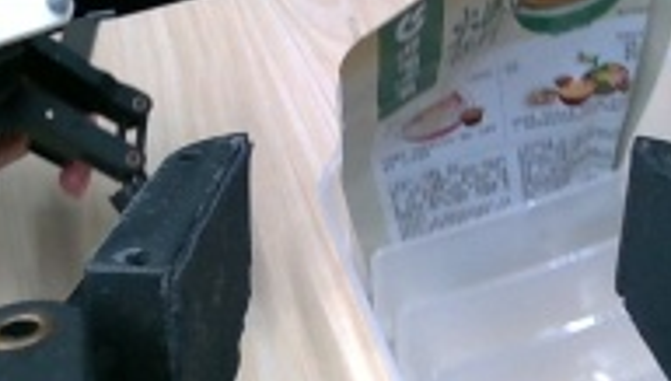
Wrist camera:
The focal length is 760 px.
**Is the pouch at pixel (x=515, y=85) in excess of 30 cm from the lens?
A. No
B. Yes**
A

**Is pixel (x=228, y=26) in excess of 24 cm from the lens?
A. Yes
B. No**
A

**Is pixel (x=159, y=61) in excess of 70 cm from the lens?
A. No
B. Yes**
A

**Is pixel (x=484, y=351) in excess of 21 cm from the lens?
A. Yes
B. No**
A

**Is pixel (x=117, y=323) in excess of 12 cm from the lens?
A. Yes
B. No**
B

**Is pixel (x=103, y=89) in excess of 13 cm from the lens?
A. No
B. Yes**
B

